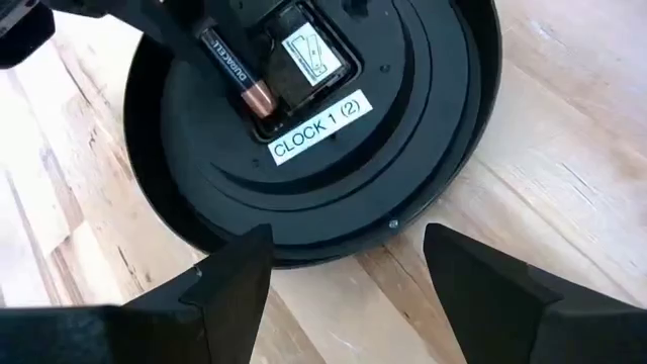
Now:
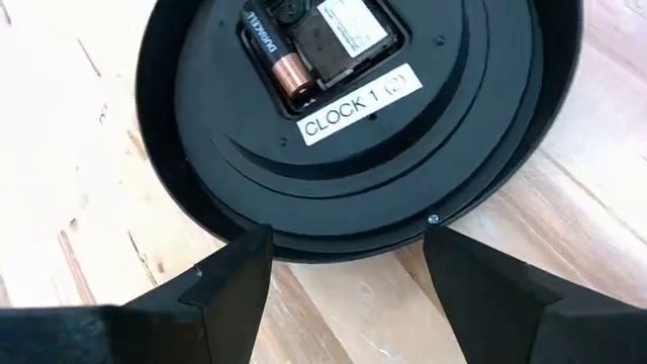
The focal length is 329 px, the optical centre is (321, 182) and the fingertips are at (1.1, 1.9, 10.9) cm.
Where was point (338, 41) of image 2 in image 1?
[300, 72]
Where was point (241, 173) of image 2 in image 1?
[220, 191]
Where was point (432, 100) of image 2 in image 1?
[382, 120]
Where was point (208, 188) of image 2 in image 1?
[192, 205]
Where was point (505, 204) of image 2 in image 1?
[448, 208]
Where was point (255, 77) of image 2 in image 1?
[227, 106]
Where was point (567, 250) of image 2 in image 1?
[501, 246]
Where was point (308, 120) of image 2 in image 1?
[277, 143]
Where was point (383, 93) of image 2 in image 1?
[340, 116]
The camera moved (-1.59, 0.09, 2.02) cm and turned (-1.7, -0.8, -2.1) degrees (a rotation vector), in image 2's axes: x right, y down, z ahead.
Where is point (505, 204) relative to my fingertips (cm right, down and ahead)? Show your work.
Match in image 1: (448, 208)
Lens distortion: small
With the camera's turn undone = (448, 208) rotated by (1.7, 0.8, 2.1) degrees = (452, 203)
Shift in x = 452 - 505 = -53 px
Pixels from centre = 452 - 321 = 131 px
Depth = (focal length · move right - pixels from centre · move ahead) / shift = (329 · (-1.59) - 131 · 2.02) / (-53) = (-523.11 - 264.62) / (-53) = -787.73 / (-53) = 14.9 cm
Right of the camera ≈ 8.5 cm
Down from the camera ≈ 1.0 cm
Offset = (right, down, depth) - fingertips = (8.5, 1.0, 14.9) - (1.1, 1.9, 10.9) = (7.4, -0.9, 4.0) cm
Would the fingertips close on that exact spot? no
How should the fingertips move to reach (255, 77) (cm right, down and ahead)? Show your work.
Match in image 1: (227, 106)
Lens distortion: small
With the camera's turn undone = (227, 106) rotated by (1.7, 0.8, 2.1) degrees = (234, 93)
Shift in x = 234 - 255 = -21 px
Pixels from centre = 234 - 321 = -87 px
Depth = (focal length · move right - pixels from centre · move ahead) / shift = (329 · (-1.59) - (-87) · 2.02) / (-21) = (-523.11 - (-175.74)) / (-21) = -347.37 / (-21) = 16.5 cm
Right of the camera = (x - centre x) · depth / focal length = (255 - 321) · 16.5 / 329 = -3.3 cm
Down from the camera = (y - centre y) · depth / focal length = (77 - 182) · 16.5 / 329 = -5.3 cm
Offset = (right, down, depth) - fingertips = (-3.3, -5.3, 16.5) - (1.1, 1.9, 10.9) = (-4.4, -7.2, 5.6) cm
Would the fingertips close on that exact spot? no
